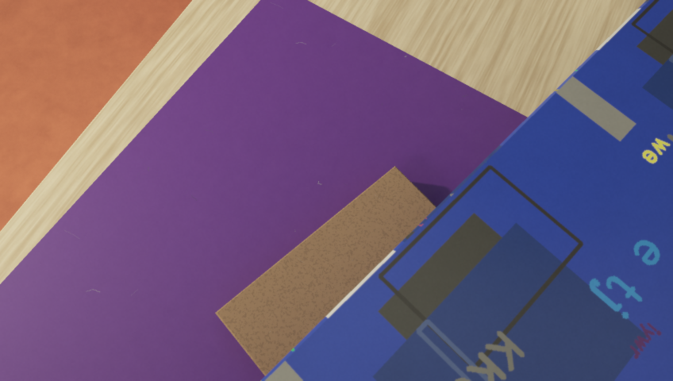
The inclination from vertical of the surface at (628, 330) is 90 deg.
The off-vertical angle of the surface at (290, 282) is 90 deg.
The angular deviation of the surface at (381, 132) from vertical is 90 deg.
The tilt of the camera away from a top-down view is 23 deg.
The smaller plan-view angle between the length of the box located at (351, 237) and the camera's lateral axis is 42 deg.
